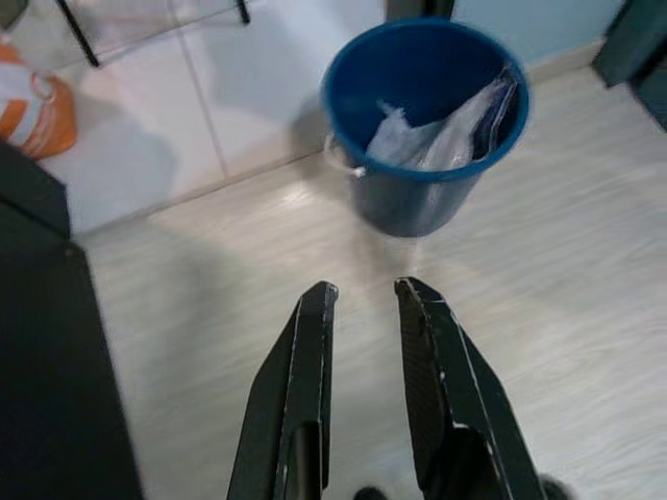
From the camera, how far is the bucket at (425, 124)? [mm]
828 millimeters or so.

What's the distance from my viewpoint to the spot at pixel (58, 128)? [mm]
The depth is 932 millimeters.

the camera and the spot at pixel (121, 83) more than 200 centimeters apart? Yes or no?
no

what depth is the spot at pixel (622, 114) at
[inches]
Approximately 35.7 inches.

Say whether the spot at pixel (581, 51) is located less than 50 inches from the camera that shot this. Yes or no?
yes

